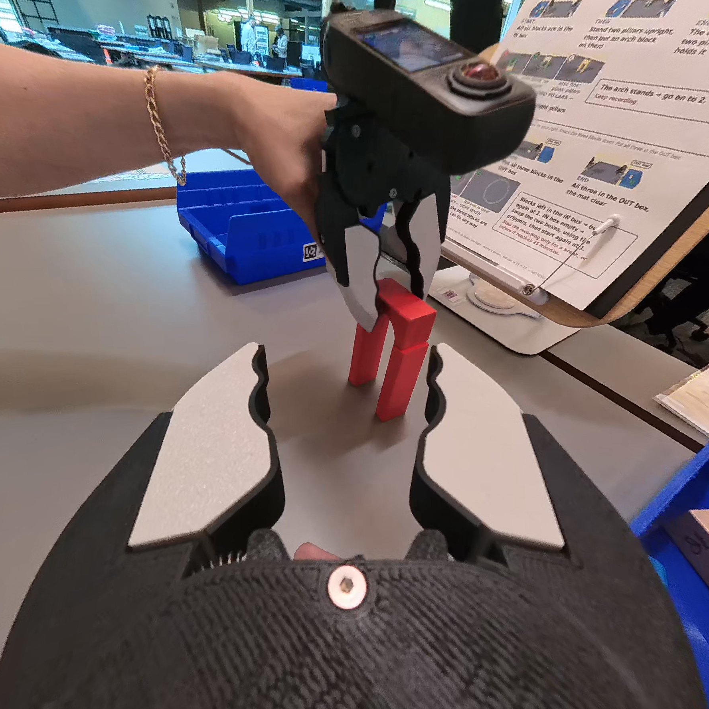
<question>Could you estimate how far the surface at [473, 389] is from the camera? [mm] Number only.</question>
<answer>99</answer>
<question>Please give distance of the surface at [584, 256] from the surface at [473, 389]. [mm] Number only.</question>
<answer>307</answer>
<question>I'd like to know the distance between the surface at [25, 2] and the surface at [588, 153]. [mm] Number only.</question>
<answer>7819</answer>
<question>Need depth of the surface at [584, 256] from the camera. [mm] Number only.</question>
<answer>320</answer>
